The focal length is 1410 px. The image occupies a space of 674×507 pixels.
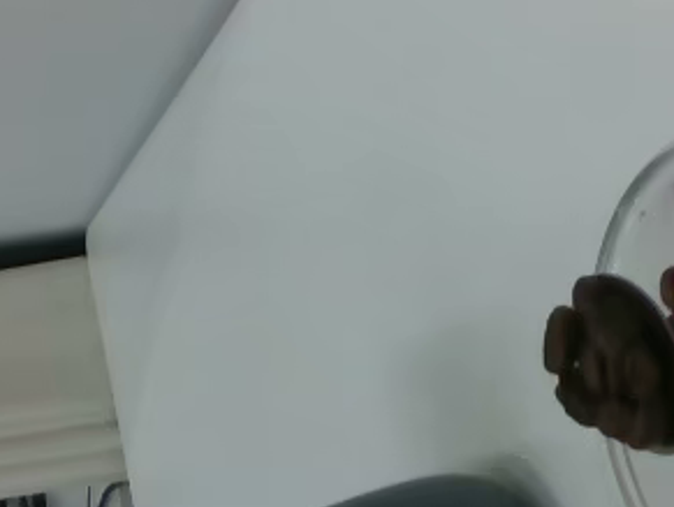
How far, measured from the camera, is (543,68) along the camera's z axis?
42.3cm

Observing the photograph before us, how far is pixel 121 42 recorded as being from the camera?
0.714 meters

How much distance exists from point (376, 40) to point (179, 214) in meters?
0.306

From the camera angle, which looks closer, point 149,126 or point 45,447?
point 149,126

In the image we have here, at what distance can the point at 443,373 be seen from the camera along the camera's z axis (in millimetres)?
512

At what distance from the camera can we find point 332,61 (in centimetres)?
57.4

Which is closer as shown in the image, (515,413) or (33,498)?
(515,413)

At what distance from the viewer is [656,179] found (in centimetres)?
25.7

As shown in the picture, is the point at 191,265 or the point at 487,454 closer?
the point at 487,454

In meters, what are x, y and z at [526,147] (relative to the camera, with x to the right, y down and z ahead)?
(0.058, -0.033, 0.437)

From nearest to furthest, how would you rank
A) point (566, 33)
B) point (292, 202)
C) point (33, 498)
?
point (566, 33) < point (292, 202) < point (33, 498)

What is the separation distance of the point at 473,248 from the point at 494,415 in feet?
0.189

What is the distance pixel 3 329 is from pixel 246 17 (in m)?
0.477

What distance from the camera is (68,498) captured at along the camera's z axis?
1.868m

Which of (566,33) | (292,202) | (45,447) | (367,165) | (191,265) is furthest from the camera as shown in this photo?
(45,447)

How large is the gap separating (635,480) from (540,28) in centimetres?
18.8

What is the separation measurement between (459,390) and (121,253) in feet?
1.651

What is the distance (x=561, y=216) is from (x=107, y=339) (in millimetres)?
669

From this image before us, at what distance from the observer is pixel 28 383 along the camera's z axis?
105.1 cm

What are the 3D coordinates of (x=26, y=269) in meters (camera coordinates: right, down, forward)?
(-0.237, 0.013, 1.079)

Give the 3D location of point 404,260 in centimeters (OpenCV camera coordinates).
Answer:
(2.5, 0.3, 53.2)

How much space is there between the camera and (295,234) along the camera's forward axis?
64.0 centimetres

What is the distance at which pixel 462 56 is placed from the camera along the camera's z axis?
0.470m
